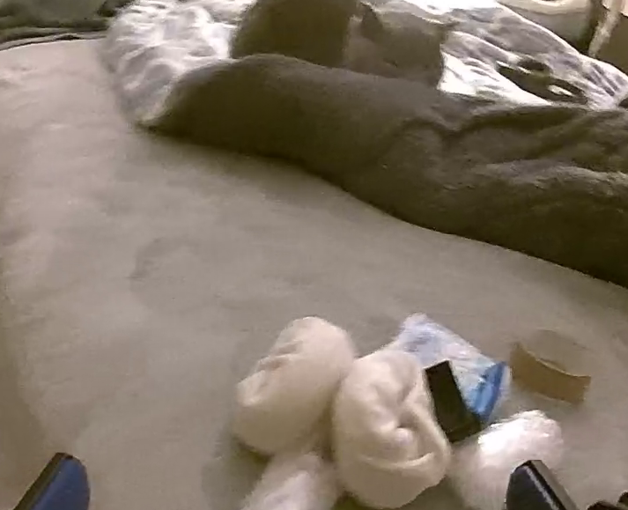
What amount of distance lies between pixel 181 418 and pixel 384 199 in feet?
0.888

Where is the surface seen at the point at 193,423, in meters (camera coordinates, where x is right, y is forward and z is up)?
(-0.062, 0.265, -0.086)

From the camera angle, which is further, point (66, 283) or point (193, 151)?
point (193, 151)

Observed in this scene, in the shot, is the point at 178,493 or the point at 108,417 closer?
the point at 178,493

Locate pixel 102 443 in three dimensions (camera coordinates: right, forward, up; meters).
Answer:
(-0.111, 0.256, -0.097)

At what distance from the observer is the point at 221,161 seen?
513 mm

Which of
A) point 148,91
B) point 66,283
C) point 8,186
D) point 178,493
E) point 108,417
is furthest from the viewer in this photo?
point 148,91

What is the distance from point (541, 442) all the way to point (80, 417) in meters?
0.247

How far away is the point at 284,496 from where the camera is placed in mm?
206

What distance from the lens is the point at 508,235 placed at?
0.432 metres

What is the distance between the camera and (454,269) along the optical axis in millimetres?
407

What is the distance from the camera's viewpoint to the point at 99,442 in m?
0.257

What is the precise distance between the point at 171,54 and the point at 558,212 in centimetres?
51.3

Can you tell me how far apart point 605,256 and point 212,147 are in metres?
0.383

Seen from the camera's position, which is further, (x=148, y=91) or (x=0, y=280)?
(x=148, y=91)

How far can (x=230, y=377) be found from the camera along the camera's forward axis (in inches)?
11.53

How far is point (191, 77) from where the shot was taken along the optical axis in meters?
0.498

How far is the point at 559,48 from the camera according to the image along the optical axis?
1.215 metres

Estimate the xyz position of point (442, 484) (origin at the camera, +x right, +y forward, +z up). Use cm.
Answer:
(6.5, 24.5, -11.2)

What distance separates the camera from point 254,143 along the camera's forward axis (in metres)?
0.507

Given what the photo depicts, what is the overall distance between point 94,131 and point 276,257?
12.00 inches

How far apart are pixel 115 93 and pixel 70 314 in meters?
0.431

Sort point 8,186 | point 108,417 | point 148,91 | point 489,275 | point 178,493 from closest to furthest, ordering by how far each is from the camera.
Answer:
point 178,493, point 108,417, point 489,275, point 8,186, point 148,91
